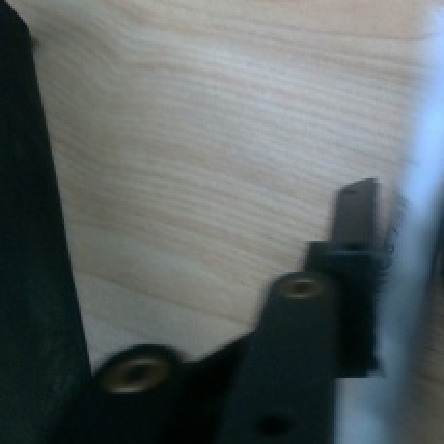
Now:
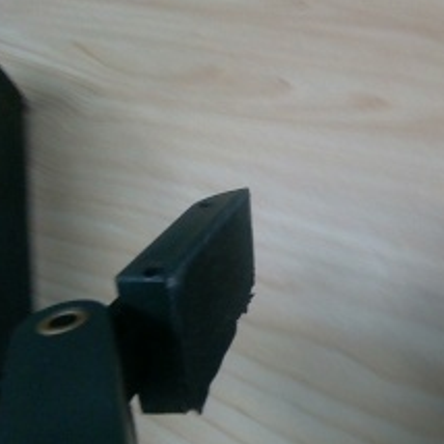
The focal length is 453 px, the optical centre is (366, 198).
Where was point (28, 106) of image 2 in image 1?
[33, 38]
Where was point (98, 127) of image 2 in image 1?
[147, 81]
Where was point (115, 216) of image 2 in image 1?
[196, 248]
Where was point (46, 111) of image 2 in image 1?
[58, 44]
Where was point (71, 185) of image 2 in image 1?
[119, 185]
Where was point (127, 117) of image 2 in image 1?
[191, 65]
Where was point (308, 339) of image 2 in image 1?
out of view
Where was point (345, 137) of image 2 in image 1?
out of view
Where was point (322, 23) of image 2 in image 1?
out of view
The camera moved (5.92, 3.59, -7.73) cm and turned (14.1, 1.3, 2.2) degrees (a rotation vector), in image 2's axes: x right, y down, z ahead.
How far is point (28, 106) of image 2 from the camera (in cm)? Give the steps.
In image 1: (33, 38)
Lens distortion: too large to triangulate
Depth ~ 23.1 cm
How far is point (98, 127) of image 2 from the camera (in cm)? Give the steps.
In image 1: (147, 81)
Lens distortion: small
With the camera's turn undone = (147, 81) rotated by (-14.1, -1.3, -2.2) degrees = (139, 203)
Parallax in y = 203 - 127 = 76 px
Pixels from centre = 203 - 198 = 5 px
Depth = (focal length * move down - pixels from centre * move ahead) / parallax = (453 * 3.59 - 5 * (-7.73)) / 76 = (1626.27 - (-38.65)) / 76 = 1664.92 / 76 = 21.9 cm
